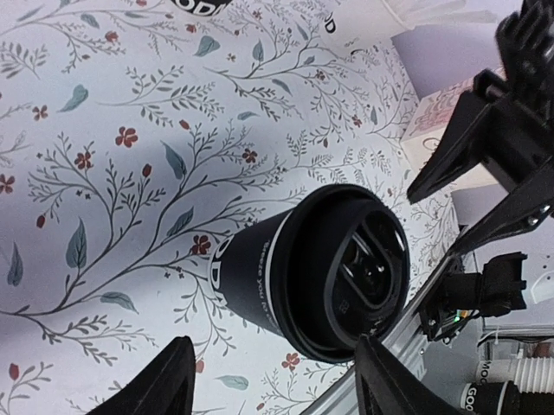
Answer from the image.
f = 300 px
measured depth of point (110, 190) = 18 cm
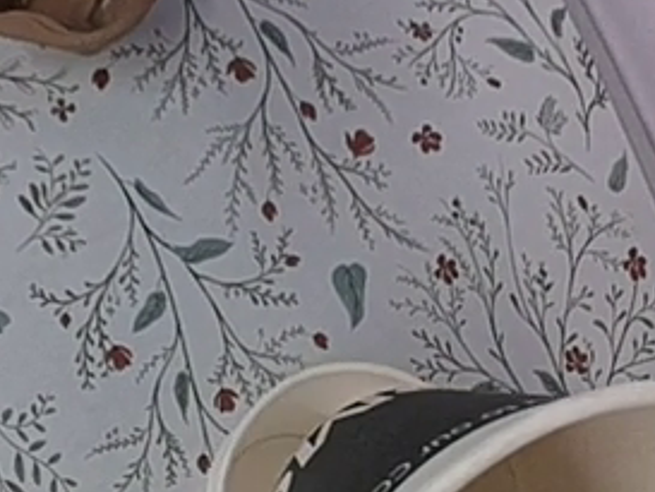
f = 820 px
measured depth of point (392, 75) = 45 cm
